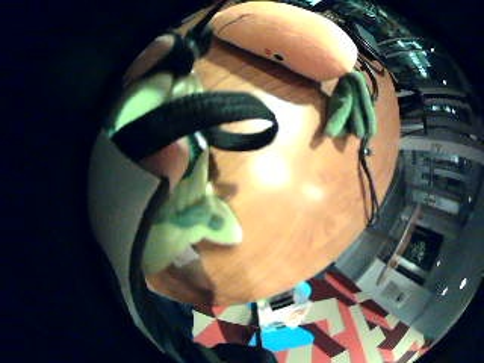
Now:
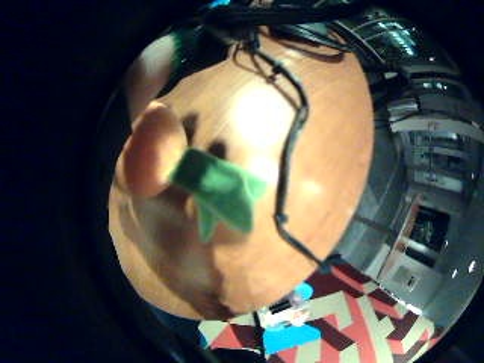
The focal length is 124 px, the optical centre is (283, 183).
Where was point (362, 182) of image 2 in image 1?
[391, 158]
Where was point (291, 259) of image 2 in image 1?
[357, 201]
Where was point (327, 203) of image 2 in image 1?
[377, 161]
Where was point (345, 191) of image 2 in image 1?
[384, 159]
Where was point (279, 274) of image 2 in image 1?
[346, 218]
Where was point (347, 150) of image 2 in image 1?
[385, 132]
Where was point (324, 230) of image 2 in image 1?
[375, 183]
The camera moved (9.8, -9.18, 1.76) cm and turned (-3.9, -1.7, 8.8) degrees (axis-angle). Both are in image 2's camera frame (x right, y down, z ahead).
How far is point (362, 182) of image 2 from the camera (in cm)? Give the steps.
Match in image 1: (391, 158)
Lens distortion: too large to triangulate
Estimated depth: about 15.3 cm
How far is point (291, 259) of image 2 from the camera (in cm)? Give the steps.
Match in image 1: (357, 201)
Lens distortion: too large to triangulate
Estimated depth: about 12.9 cm
